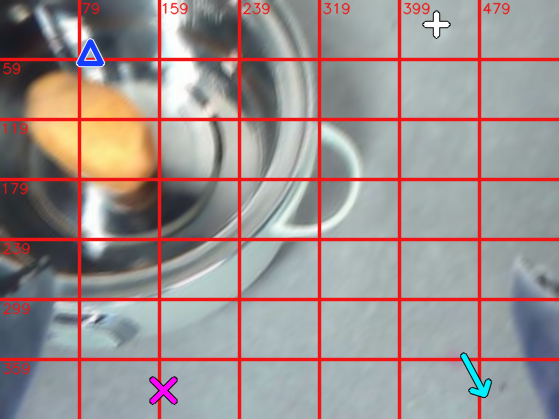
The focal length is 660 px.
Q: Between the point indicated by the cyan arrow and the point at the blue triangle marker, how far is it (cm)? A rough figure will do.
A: 37
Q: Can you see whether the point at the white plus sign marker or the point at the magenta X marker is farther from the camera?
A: point at the white plus sign marker
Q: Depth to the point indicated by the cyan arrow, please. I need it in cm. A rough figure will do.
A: 48
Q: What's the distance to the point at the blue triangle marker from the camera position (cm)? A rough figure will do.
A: 47
